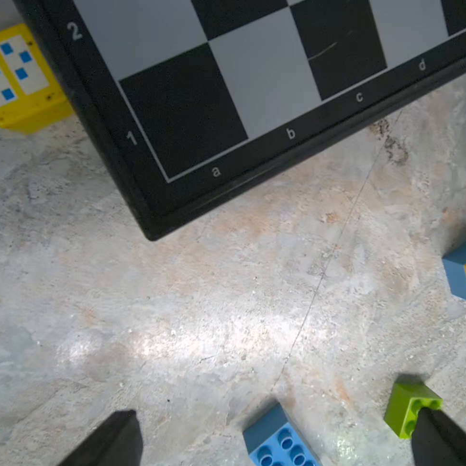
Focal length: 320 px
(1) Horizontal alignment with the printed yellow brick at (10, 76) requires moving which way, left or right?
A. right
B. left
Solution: B. left
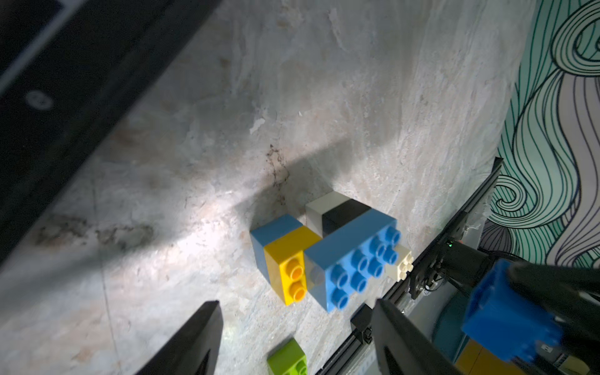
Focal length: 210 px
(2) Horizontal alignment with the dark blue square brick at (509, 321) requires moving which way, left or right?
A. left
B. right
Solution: B. right
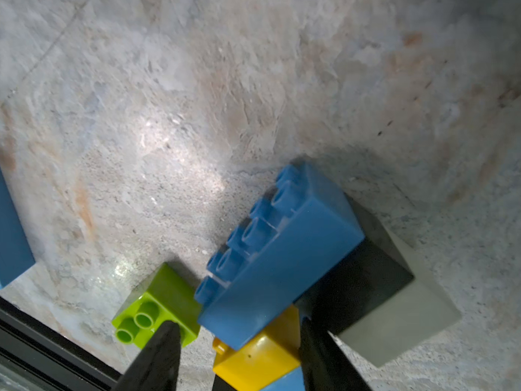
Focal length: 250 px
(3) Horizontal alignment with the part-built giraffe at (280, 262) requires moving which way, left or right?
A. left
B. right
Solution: B. right
